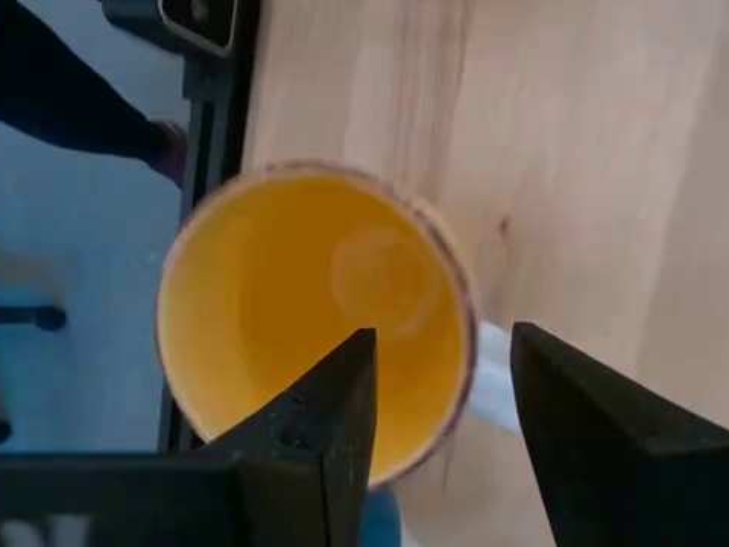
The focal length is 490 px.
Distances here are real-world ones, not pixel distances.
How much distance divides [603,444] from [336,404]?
0.038 meters

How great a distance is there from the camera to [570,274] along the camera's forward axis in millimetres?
208

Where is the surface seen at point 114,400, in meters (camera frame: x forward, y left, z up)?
(1.279, 0.634, -0.324)

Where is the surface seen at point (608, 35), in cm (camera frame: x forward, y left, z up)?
(19.2, -9.9, 9.7)

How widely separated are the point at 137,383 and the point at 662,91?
51.70 inches

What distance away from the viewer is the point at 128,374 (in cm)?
125.9

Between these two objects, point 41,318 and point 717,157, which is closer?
point 717,157

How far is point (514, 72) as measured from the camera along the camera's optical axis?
20.5 cm

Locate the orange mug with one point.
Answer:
(310, 306)

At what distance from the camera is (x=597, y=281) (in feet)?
0.671

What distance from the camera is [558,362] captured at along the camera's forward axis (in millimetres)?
82

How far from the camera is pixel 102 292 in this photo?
1252 mm

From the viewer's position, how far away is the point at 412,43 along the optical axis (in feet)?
0.706

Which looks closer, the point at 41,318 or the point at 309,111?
the point at 309,111

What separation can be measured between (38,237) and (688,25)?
1460 millimetres

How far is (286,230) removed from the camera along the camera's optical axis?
0.476 ft

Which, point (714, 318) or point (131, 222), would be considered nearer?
point (714, 318)

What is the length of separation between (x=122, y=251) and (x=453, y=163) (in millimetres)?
1184
